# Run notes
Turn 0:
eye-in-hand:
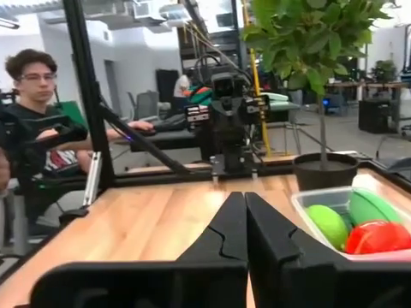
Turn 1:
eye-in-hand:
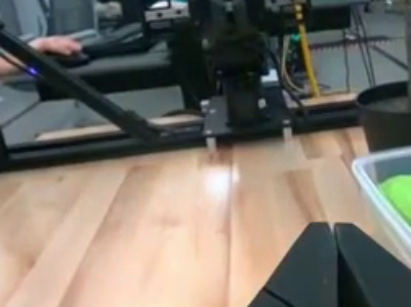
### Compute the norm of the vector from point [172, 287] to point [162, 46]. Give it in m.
0.860

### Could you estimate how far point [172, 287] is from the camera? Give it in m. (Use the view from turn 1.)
0.441

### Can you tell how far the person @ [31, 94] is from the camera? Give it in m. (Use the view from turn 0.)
1.358

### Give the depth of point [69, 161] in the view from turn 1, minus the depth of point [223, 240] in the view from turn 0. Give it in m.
0.722

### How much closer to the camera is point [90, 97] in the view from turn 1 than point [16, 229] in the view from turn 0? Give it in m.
0.439

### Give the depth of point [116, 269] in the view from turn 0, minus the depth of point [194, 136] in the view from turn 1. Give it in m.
-0.729

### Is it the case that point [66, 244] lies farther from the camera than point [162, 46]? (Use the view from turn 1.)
no

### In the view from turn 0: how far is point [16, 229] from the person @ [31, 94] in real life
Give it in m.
0.619

